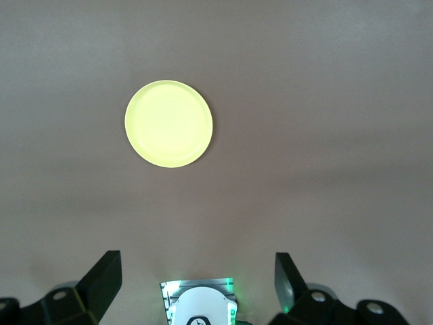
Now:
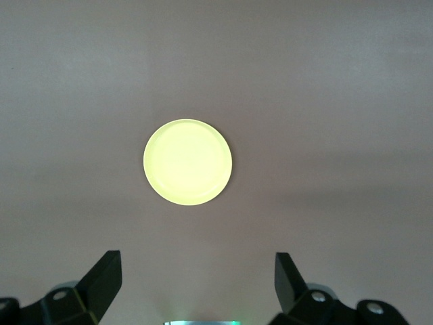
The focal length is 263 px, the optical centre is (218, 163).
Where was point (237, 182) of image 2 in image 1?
[220, 142]
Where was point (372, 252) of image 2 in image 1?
[355, 203]
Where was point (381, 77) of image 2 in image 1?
[357, 25]
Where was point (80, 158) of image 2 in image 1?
[63, 127]
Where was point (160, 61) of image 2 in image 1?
[133, 22]
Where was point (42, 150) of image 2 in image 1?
[24, 121]
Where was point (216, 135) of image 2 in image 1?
[195, 95]
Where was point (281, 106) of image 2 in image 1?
[257, 62]
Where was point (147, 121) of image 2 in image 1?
[125, 85]
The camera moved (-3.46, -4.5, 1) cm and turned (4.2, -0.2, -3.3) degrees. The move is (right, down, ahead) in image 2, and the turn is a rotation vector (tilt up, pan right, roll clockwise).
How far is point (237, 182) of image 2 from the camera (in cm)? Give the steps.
In image 1: (220, 142)
Lens distortion: small
Corrected for the turn = (220, 142) rotated by (-4.2, 0.2, 3.3) degrees = (222, 161)
Parallax in y = 161 − 182 = -21 px
Pixels from centre = 161 − 163 = -2 px
Depth = (focal length × move down − pixels from centre × move ahead) / parallax = (263 × (-4.5) − (-2) × 1) / (-21) = (-1183.5 − (-2)) / (-21) = -1181.5 / (-21) = 56.3 cm
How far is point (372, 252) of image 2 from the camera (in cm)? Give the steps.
In image 1: (355, 203)
Lens distortion: small
Corrected for the turn = (355, 203) rotated by (-4.2, 0.2, 3.3) degrees = (355, 231)
Parallax in y = 231 − 252 = -21 px
Pixels from centre = 231 − 163 = 68 px
Depth = (focal length × move down − pixels from centre × move ahead) / parallax = (263 × (-4.5) − 68 × 1) / (-21) = (-1183.5 − 68) / (-21) = -1251.5 / (-21) = 59.6 cm
